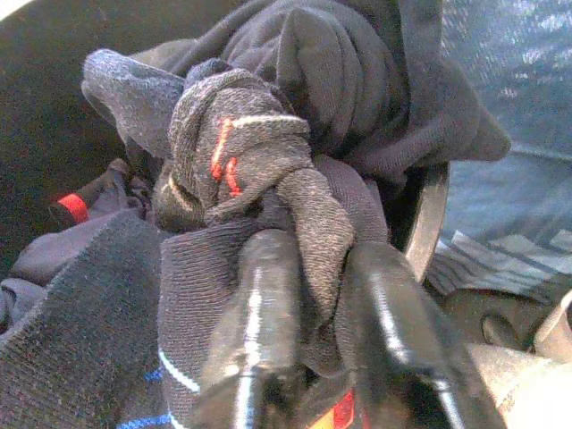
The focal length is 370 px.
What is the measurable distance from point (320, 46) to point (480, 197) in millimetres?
396

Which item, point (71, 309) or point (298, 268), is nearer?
point (298, 268)

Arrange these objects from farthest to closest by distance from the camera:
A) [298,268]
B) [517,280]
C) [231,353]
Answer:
[517,280]
[298,268]
[231,353]

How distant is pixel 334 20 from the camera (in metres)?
0.137

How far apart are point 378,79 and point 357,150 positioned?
1.07 inches

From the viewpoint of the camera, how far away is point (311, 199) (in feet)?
0.325

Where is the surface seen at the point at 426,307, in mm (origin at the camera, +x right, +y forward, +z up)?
(25, 65, -17)

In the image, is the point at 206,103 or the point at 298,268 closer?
the point at 298,268

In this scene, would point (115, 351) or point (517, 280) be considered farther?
point (517, 280)

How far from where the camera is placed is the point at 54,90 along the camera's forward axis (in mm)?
265

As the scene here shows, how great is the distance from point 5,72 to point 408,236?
0.908ft

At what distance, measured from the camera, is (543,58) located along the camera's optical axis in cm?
30.1

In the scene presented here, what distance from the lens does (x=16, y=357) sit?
4.13 inches

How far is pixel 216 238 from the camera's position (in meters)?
0.105

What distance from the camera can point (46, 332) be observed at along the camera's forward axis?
4.35 inches

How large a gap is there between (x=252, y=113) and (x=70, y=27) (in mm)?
223

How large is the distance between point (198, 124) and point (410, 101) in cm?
7.8

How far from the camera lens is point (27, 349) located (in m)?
0.107

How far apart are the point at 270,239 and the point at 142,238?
3.34 inches

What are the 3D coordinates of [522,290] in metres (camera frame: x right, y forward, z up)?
(0.437, 0.675, -0.142)

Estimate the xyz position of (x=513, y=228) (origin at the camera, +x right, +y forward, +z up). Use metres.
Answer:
(0.307, 0.493, -0.018)

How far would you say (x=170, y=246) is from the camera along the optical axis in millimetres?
107

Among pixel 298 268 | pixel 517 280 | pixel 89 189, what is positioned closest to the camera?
pixel 298 268
